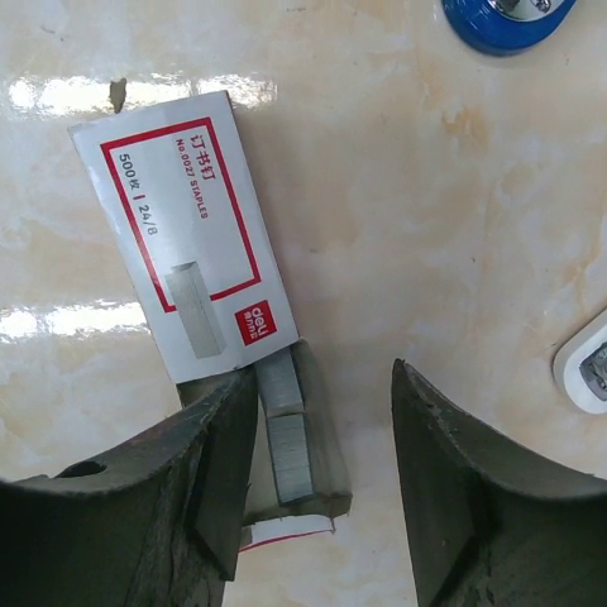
The lateral offset of the blue stapler from the gripper fingertips is 4.8 cm right.
For the fingertips to be even with the blue stapler, the arm must advance 6.0 cm.
Compared with the fingertips, the box located at column 167, row 165 sits off to the side by 3.6 cm left.
